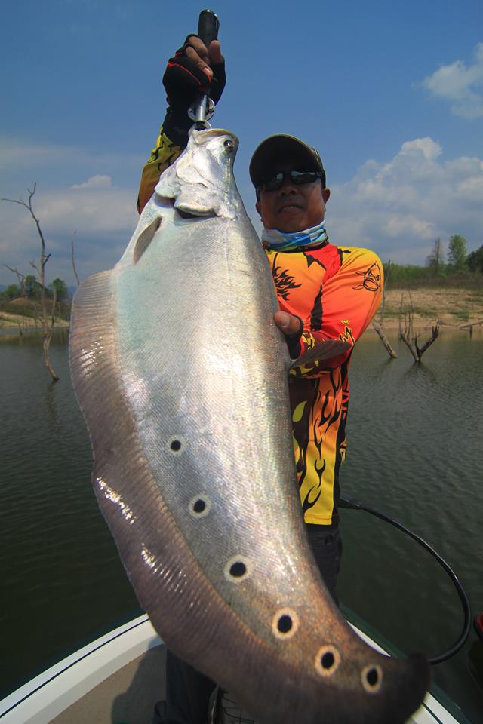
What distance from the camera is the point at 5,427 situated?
16281 mm

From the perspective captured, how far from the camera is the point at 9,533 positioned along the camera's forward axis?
949cm

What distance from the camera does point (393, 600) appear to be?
24.2 ft

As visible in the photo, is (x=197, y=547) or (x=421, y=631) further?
(x=421, y=631)

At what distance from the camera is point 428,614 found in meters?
7.11

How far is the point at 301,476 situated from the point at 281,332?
0.84 metres

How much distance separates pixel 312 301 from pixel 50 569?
28.0ft

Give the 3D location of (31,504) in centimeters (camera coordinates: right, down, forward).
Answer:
(-516, 349, 1064)

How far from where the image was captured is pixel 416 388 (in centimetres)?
2242

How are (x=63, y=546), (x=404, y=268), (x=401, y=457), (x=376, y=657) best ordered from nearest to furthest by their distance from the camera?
(x=376, y=657) → (x=63, y=546) → (x=401, y=457) → (x=404, y=268)

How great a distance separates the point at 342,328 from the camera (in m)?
2.06

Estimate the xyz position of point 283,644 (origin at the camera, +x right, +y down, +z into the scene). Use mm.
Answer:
(114, 772, 1186)

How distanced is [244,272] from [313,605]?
4.10 feet

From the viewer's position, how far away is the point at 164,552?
4.48 ft

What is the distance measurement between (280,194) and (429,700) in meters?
3.51

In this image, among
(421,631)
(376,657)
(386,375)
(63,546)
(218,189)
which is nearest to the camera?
(376,657)

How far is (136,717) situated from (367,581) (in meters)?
5.81

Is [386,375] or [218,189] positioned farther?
[386,375]

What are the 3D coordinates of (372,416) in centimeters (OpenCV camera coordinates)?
(513, 214, 1700)

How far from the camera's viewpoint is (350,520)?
963 cm

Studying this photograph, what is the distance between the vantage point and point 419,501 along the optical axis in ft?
34.2

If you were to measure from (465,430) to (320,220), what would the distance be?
15.0 m

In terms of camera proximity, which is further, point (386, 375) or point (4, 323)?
point (4, 323)
